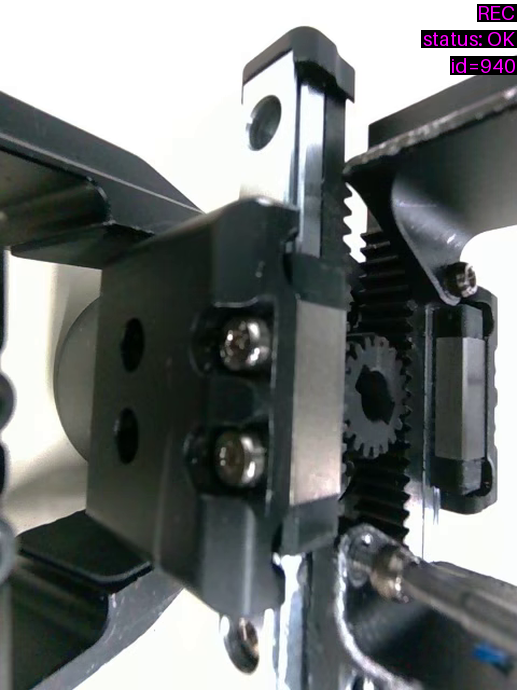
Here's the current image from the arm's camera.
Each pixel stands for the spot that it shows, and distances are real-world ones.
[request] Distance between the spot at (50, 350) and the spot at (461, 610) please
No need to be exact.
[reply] 3 in.
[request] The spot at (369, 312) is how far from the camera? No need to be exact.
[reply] 3 in.
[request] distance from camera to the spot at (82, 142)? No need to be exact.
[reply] 2 in.
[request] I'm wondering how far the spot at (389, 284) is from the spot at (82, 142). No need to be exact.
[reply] 2 in.
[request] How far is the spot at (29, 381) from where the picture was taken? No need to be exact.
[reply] 3 in.
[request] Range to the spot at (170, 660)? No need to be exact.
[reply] 4 in.
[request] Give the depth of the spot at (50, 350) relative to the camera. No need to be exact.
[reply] 3 in.
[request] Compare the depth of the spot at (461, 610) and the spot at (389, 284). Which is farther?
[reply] The spot at (389, 284).
